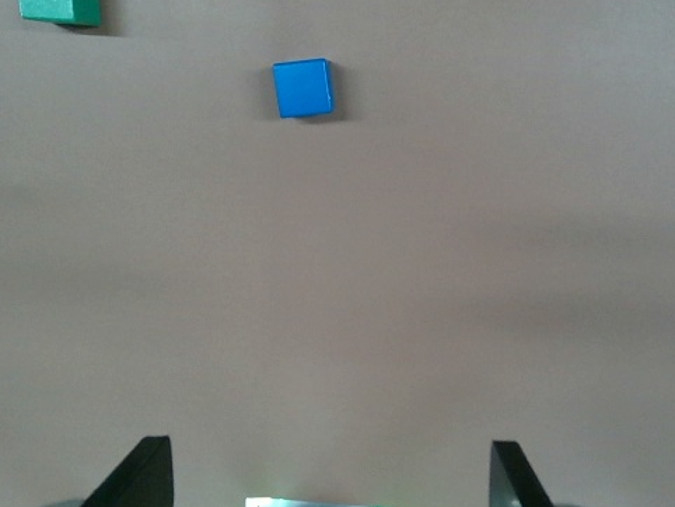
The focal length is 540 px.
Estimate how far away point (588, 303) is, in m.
0.626
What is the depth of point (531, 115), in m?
0.561
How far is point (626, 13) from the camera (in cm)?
53.0
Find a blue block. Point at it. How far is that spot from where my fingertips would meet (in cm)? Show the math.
Where the fingertips would meet: pixel (337, 453), depth ≈ 16.4 cm
Blue block: pixel (305, 79), depth ≈ 50.4 cm
Forward = object depth − fingertip depth = 50.4 − 16.4 = 34.0 cm
Right of the fingertips ≈ -5.2 cm
Down from the fingertips ≈ -22.4 cm
Total distance = √(forward² + right² + down²) = √(34.0² + (-5.2)² + (-22.4)²) = 41.0 cm
